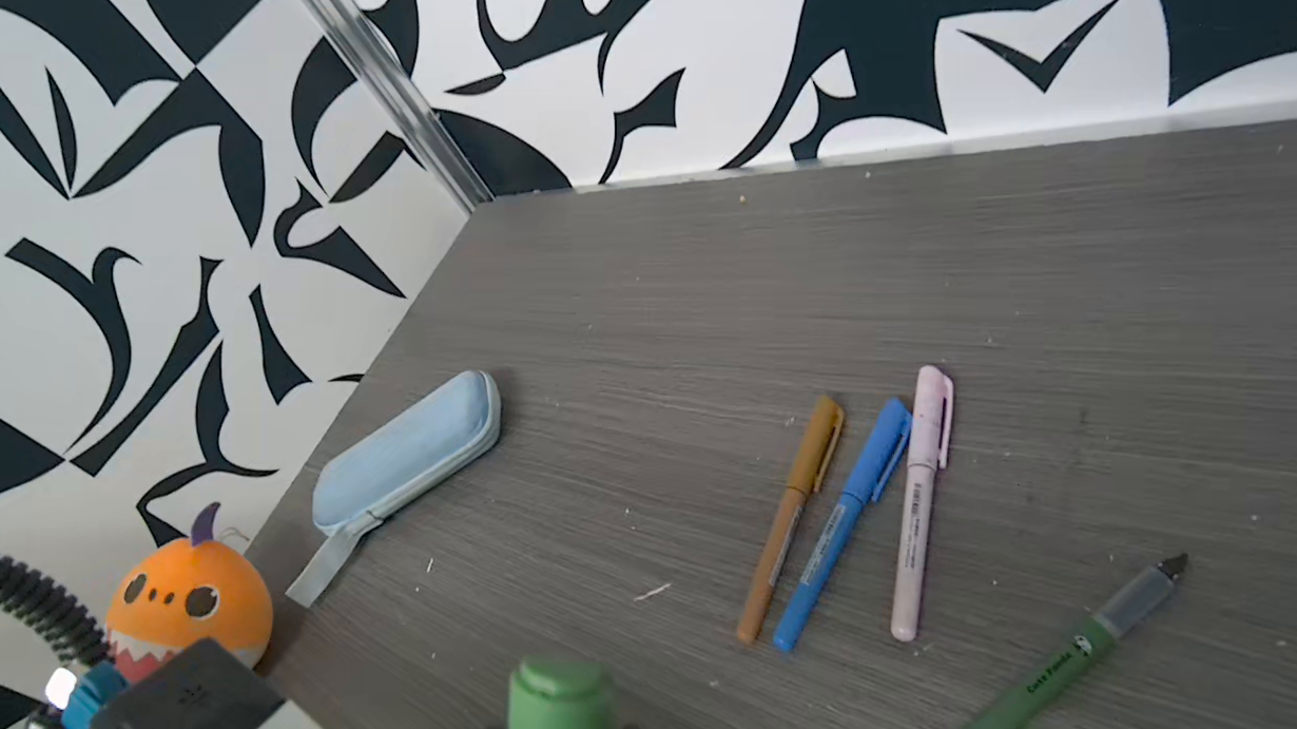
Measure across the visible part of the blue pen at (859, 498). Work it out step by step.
Real size ≈ 13.6 cm
Endpoints: (785, 651), (904, 406)
Apparent size = √((904 - 785)² + (651 - 406)²) = 272 px
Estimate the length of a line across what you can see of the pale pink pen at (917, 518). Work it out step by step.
Real size ≈ 13.6 cm
Endpoints: (900, 640), (939, 369)
Apparent size = √((939 - 900)² + (640 - 369)²) = 274 px
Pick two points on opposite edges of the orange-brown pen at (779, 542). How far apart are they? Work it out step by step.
Real size ≈ 13.4 cm
Endpoints: (741, 640), (835, 402)
Apparent size = √((835 - 741)² + (640 - 402)²) = 256 px
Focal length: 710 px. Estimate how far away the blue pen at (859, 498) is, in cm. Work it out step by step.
Depth = focal length · real size / apparent size = 710 · 13.6 / 272 = 35.5 cm
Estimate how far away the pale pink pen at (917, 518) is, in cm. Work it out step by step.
Depth = focal length · real size / apparent size = 710 · 13.6 / 274 = 35.2 cm
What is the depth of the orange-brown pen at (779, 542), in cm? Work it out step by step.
Depth = focal length · real size / apparent size = 710 · 13.4 / 256 = 37.2 cm
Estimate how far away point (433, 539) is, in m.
0.54
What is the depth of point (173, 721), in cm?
13.9
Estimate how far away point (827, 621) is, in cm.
34.7
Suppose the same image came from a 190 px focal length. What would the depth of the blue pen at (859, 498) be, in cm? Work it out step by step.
Depth = focal length · real size / apparent size = 190 · 13.6 / 272 = 9.5 cm
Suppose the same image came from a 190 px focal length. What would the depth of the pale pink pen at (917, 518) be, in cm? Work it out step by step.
Depth = focal length · real size / apparent size = 190 · 13.6 / 274 = 9.4 cm
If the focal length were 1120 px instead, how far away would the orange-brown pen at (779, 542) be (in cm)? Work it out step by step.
Depth = focal length · real size / apparent size = 1120 · 13.4 / 256 = 58.6 cm
